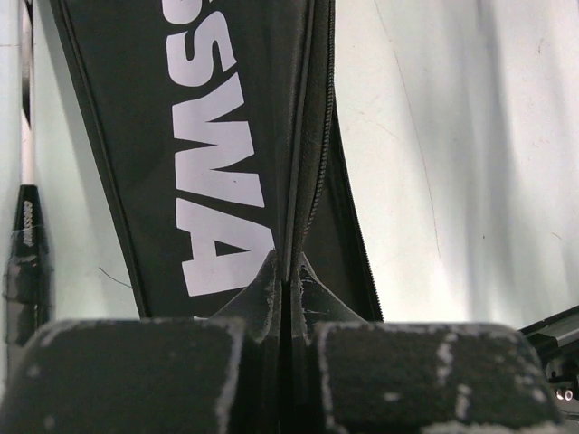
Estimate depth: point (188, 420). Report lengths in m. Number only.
0.03
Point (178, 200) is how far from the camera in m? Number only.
0.23
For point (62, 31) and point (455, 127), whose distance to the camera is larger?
point (455, 127)
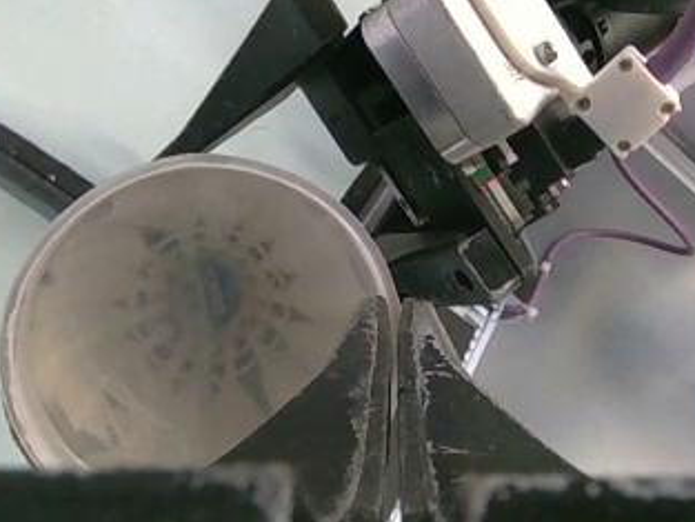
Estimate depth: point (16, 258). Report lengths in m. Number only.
0.52
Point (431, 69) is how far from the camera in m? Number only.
0.20
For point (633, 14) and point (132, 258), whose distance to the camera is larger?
point (633, 14)
